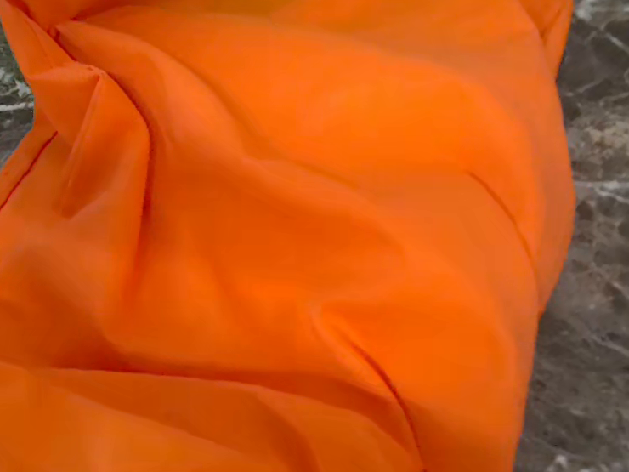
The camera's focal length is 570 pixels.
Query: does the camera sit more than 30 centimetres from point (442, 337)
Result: No.
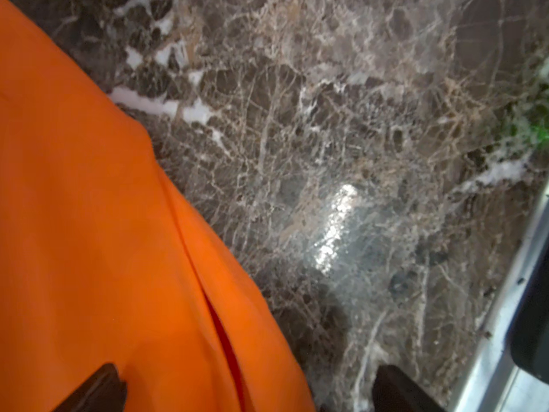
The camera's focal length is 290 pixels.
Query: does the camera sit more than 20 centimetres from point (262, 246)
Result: No.
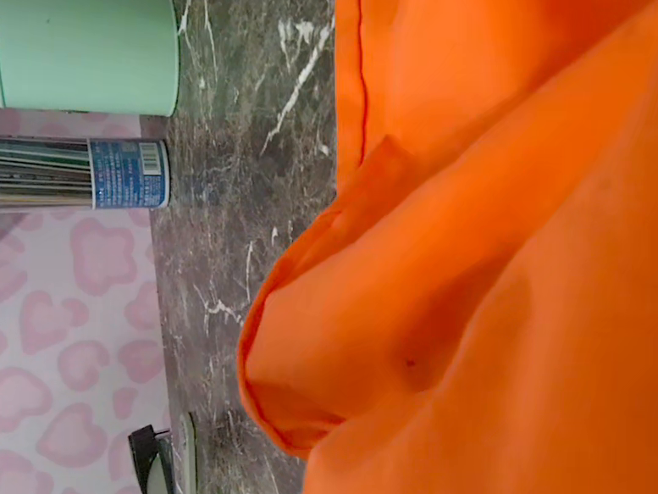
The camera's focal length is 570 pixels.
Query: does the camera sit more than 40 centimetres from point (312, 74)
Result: No.
